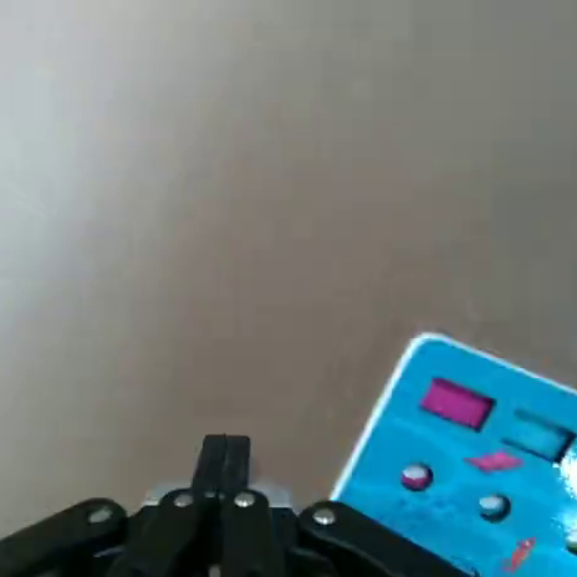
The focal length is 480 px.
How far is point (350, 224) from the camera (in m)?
0.17
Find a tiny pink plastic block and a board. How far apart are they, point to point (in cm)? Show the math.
Tiny pink plastic block: pixel (464, 407), depth ≈ 17.9 cm
Board: pixel (516, 475), depth ≈ 18.1 cm
Difference across the image ≈ 3.4 cm
Depth difference = 18.1 - 17.9 = 0.2 cm
Straight-line distance = √(difference across the image² + depth difference²) = √(3.4² + 0.2²) = 3.4 cm
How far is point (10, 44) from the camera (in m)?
0.16
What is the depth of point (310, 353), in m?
0.18
